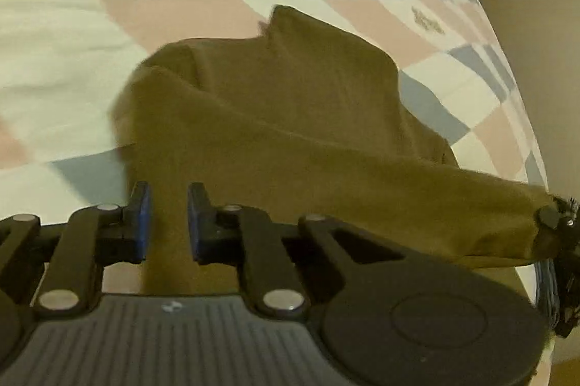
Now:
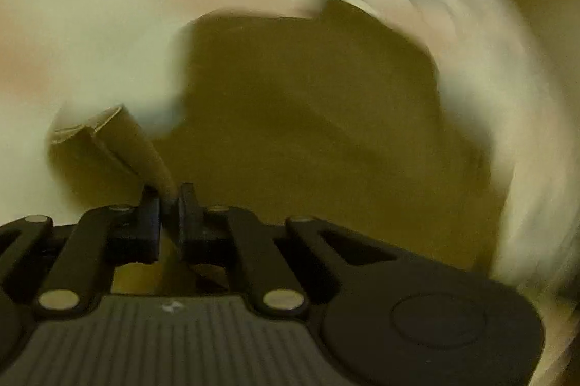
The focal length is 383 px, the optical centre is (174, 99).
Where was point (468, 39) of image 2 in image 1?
[436, 42]
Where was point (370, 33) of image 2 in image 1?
[338, 56]
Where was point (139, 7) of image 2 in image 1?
[102, 53]
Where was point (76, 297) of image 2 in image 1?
on the gripper
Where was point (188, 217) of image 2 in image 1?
on the gripper
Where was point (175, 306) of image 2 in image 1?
on the gripper
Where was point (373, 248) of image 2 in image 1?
on the gripper
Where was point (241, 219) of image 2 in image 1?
on the gripper
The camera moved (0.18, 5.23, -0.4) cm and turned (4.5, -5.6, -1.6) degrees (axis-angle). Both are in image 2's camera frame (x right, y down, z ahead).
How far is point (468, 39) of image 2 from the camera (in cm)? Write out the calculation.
Same point in image 1: (436, 42)
Lens distortion: too large to triangulate
Depth: about 44.5 cm
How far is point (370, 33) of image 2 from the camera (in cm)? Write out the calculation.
Same point in image 1: (338, 56)
Lens distortion: too large to triangulate
Depth: about 31.9 cm
